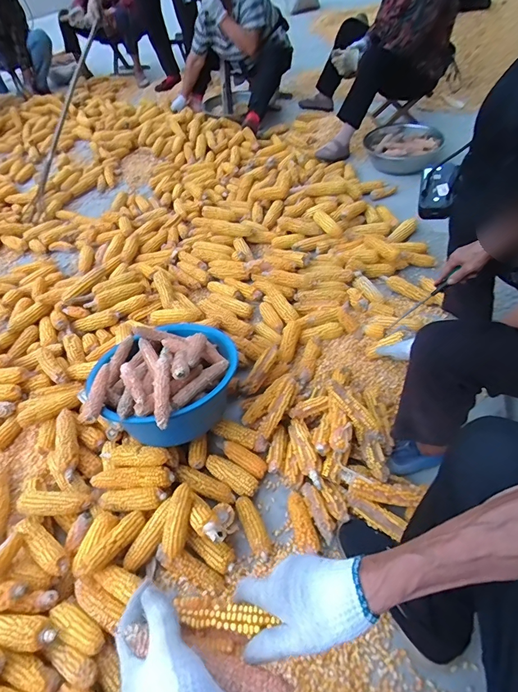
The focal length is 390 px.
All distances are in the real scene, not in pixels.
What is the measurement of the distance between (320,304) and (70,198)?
1.355 metres

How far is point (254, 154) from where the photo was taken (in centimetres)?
191.9

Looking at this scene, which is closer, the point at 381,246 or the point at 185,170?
the point at 381,246

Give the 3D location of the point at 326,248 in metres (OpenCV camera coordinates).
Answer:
(0.253, -0.365, 1.474)

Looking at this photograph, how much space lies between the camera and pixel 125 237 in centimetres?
155.9

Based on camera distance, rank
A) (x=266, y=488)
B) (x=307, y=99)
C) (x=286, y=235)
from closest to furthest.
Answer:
1. (x=266, y=488)
2. (x=286, y=235)
3. (x=307, y=99)

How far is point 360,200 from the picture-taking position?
158.2 centimetres

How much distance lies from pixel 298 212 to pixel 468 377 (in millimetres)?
1166

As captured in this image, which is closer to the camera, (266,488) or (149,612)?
(149,612)

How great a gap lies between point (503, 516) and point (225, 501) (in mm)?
631

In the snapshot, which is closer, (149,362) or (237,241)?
(149,362)

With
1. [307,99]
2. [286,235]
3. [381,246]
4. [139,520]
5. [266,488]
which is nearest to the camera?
[139,520]

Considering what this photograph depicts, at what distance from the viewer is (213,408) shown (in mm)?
976

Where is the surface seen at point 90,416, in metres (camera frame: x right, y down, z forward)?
(-0.338, 0.140, 0.782)

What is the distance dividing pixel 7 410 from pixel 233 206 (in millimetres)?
1148

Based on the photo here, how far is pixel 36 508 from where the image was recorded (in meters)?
0.842

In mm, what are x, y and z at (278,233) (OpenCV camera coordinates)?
(78, -454, 1583)

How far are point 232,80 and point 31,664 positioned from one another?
101.68 inches

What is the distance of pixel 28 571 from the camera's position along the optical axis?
2.530 ft

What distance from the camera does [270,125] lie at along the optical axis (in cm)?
215.3

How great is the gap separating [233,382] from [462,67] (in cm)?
224.3

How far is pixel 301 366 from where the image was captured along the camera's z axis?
3.593ft

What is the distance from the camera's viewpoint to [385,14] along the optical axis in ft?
5.472
